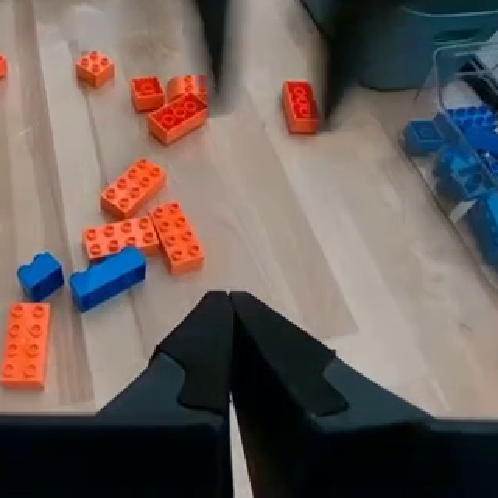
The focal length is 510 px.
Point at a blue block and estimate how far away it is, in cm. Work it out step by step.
Location: (117, 273)
Edges: (74, 295), (143, 260)
Span in the image = √((143 − 74)² + (295 − 260)²) = 77 px
Real span ≈ 6.4 cm
Depth = focal length × real span / span in the image = 510 × 6.4 / 77 = 42.4 cm
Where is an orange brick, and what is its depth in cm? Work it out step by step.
Location: (28, 324)
Edges: (20, 387), (30, 303)
Span in the image = √((30 − 20)² + (387 − 303)²) = 85 px
Real span ≈ 6.5 cm
Depth = focal length × real span / span in the image = 510 × 6.5 / 85 = 39.0 cm
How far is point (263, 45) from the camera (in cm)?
65.8
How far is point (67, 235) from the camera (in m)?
0.47
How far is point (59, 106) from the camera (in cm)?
56.1
